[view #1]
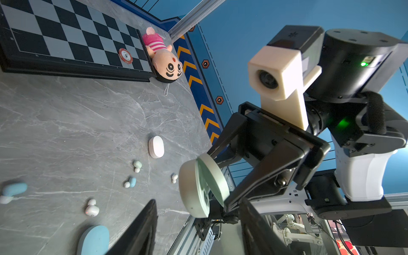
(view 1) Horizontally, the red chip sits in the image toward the left.
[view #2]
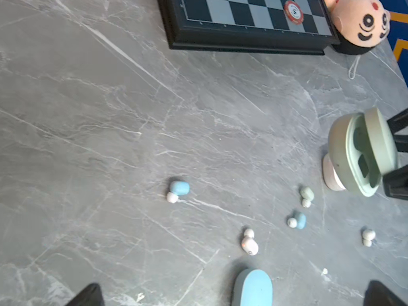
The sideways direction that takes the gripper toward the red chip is right.
